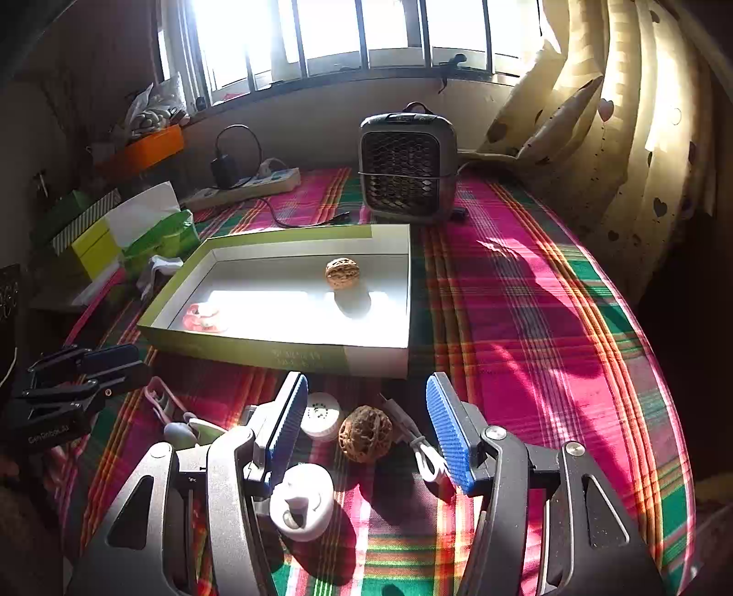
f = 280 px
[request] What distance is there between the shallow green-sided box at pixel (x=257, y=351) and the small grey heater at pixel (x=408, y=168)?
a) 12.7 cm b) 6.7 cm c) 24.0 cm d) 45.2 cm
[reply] c)
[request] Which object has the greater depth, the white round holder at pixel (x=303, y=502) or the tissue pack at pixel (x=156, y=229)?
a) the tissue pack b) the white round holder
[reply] a)
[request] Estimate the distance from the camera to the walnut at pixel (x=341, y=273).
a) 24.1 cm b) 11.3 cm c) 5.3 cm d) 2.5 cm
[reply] a)
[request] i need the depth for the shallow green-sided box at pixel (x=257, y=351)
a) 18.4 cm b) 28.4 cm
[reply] a)
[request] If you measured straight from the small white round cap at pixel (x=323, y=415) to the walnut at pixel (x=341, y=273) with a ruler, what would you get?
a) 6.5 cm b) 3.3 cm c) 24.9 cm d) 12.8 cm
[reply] d)
